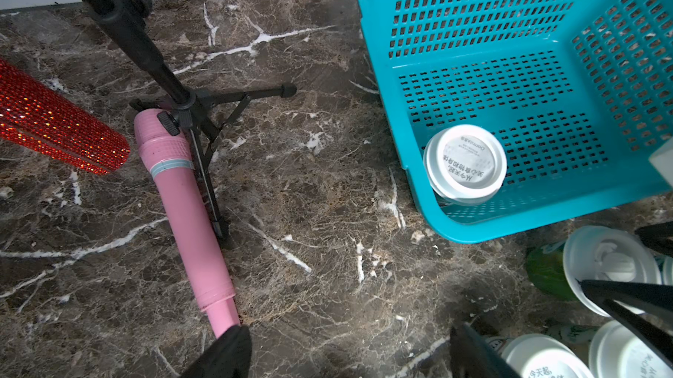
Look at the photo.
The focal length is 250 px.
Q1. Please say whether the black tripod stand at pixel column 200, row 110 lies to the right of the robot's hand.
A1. no

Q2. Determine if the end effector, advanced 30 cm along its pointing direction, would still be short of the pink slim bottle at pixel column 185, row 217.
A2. no

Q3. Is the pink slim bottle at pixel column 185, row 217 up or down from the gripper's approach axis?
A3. down

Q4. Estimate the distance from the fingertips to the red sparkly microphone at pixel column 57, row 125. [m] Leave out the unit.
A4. 0.231

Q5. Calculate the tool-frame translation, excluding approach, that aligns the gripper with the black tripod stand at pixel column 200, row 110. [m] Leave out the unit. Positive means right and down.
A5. (-0.138, -0.049)

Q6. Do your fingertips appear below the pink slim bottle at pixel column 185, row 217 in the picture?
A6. yes

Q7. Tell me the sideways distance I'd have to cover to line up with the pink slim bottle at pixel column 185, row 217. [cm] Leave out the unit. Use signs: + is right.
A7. -15.8

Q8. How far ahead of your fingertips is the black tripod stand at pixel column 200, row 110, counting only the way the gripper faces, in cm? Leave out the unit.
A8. 17.6

